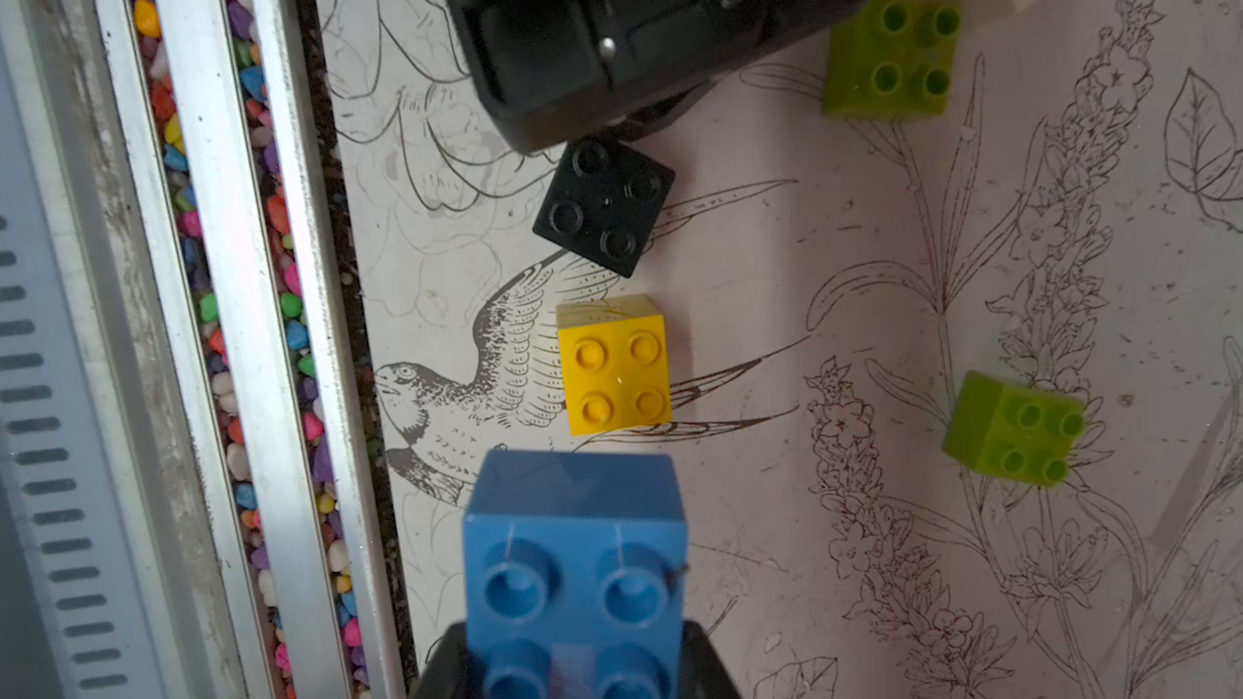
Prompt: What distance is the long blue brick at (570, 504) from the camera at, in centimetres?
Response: about 8.1 centimetres

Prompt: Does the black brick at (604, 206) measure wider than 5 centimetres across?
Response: no

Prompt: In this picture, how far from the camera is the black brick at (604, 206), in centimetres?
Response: about 16.4 centimetres

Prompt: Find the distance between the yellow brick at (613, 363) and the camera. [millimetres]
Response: about 171 millimetres

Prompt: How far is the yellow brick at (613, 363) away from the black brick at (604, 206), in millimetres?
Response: about 43 millimetres

